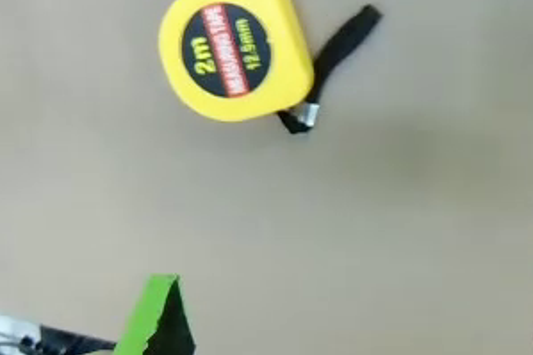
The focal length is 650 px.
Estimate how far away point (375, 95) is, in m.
0.28
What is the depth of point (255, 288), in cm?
31.1
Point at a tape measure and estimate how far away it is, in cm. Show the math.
Pixel: (232, 38)
Edge pixels: (171, 5), (325, 79)
Span in the image = √((325 − 171)² + (79 − 5)²) = 171 px
Physical span ≈ 7.1 cm
Depth = focal length × physical span ÷ span in the image = 650 × 7.1 ÷ 171 = 27.0 cm
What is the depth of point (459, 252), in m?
0.29
